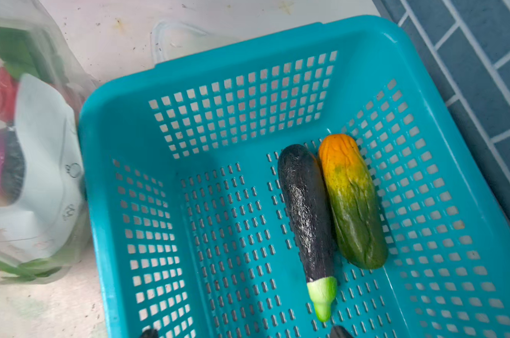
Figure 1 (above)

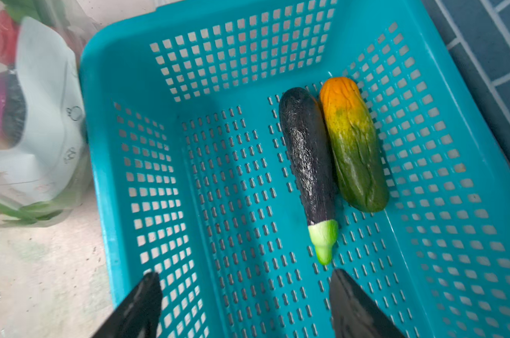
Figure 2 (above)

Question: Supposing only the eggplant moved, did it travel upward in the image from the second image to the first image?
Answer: no

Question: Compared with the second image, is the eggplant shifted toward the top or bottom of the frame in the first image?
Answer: bottom

